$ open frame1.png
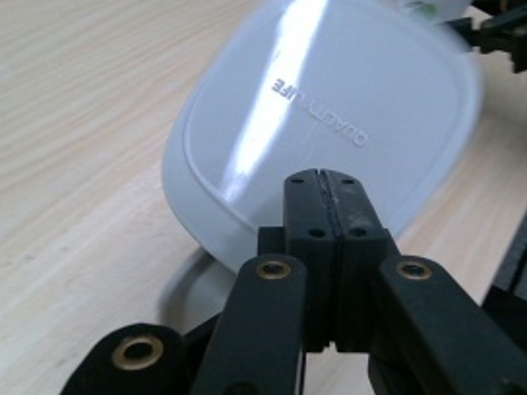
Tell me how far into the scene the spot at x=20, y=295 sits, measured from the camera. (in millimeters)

213 mm

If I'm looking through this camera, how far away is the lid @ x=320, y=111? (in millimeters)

153 mm

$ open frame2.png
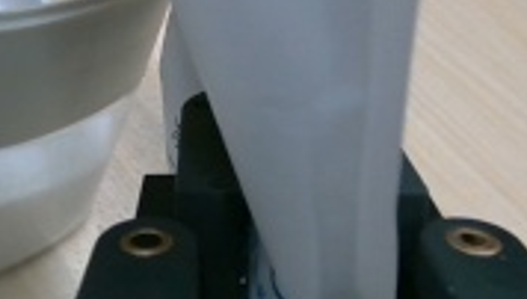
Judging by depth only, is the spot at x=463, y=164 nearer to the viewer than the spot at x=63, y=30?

No

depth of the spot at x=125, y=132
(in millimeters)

225 mm

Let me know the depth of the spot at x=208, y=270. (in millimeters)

80 mm

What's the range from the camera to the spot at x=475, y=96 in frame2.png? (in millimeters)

326 mm

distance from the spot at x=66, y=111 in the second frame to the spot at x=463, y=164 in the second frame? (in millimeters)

206 mm

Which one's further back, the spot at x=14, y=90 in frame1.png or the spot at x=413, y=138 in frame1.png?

The spot at x=14, y=90 in frame1.png

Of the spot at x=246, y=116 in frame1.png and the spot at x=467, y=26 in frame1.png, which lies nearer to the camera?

The spot at x=246, y=116 in frame1.png

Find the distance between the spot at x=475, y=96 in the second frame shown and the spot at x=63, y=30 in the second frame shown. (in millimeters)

259 mm

